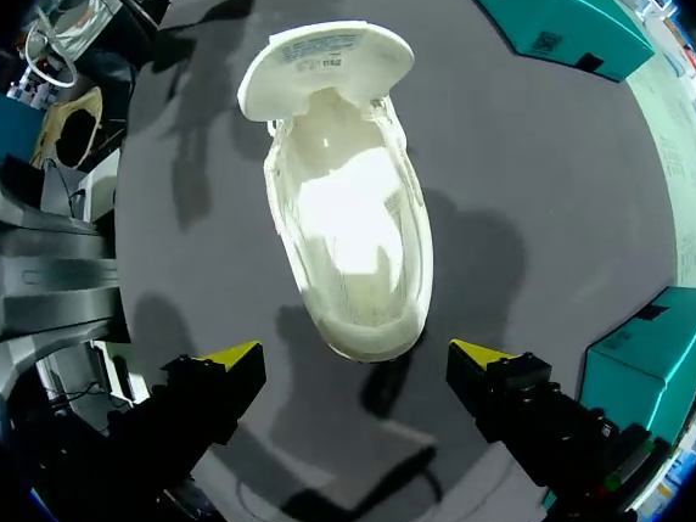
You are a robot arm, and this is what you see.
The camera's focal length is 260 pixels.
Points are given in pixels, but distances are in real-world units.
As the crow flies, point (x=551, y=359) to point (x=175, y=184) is 49cm.
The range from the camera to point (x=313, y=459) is 24cm.
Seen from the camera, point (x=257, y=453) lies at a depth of 25cm.
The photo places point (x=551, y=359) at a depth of 21cm.
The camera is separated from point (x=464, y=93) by 22cm.
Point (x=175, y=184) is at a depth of 25cm.
